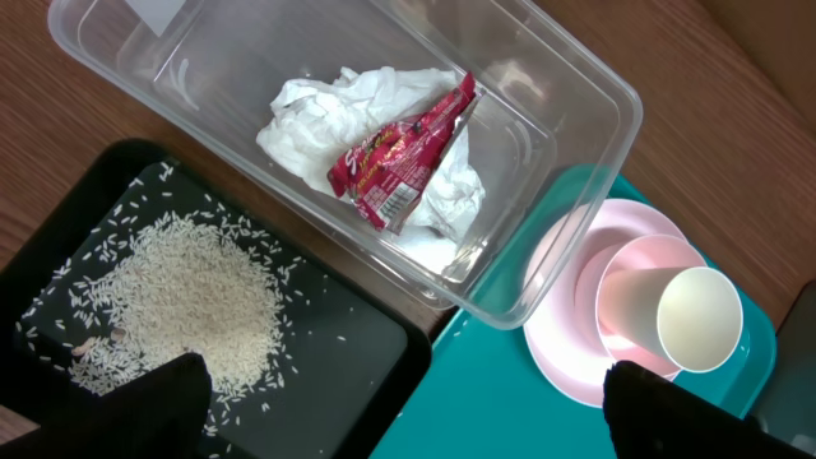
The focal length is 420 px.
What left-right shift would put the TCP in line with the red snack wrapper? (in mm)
left by 18 millimetres

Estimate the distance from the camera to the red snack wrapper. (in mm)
around 298 millimetres

